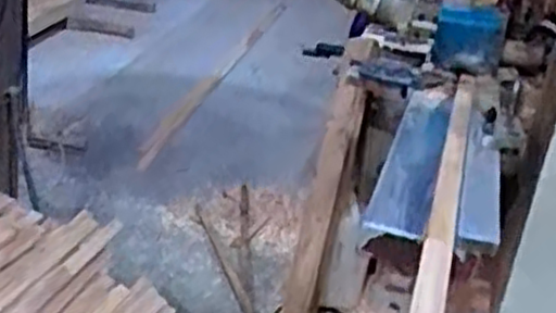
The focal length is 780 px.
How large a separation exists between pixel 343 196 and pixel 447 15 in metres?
0.665

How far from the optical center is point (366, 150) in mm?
2655

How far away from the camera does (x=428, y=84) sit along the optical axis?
7.262 ft

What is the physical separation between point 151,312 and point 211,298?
1.748 feet

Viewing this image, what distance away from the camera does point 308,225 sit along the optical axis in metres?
2.525

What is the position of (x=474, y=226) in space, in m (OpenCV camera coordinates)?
(0.308, 0.114, 1.325)

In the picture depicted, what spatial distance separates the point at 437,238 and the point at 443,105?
85.8cm

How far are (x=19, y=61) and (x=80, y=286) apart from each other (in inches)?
33.78

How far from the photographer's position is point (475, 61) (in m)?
2.303

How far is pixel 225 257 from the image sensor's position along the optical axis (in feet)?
9.410

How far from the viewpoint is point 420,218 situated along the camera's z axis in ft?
4.705

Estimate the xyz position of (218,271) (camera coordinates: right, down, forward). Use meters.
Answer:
(-0.215, 0.412, 2.800)

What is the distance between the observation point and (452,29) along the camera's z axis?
2.326 meters

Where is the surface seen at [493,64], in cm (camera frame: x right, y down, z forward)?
(58.8, -25.4, 231.8)

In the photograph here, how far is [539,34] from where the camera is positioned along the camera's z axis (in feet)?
7.737

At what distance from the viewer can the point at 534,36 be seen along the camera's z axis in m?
2.349

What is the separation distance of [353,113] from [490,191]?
118.7cm
